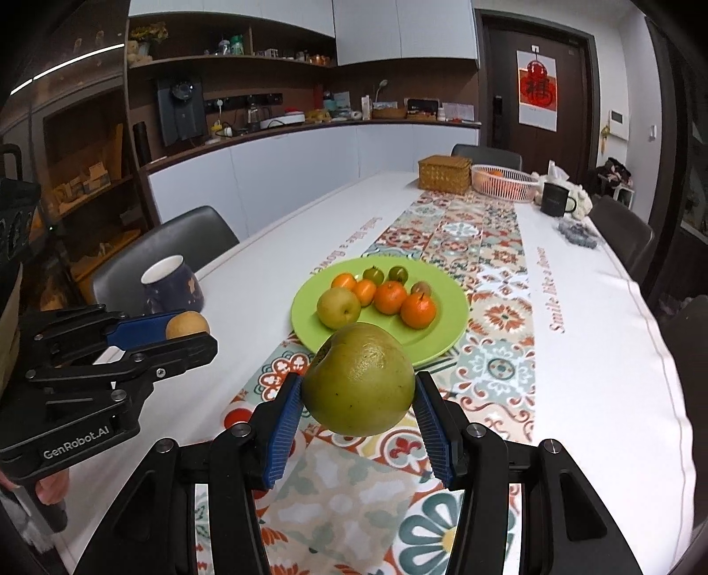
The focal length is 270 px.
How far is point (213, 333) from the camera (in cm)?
33.9
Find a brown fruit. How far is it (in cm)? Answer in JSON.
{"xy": [187, 325], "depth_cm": 12.9}
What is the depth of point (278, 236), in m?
0.583
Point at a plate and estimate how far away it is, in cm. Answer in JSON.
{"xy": [452, 327], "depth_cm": 29.3}
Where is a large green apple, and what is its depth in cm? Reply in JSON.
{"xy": [359, 381], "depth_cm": 9.4}
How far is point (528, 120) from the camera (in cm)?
147.0
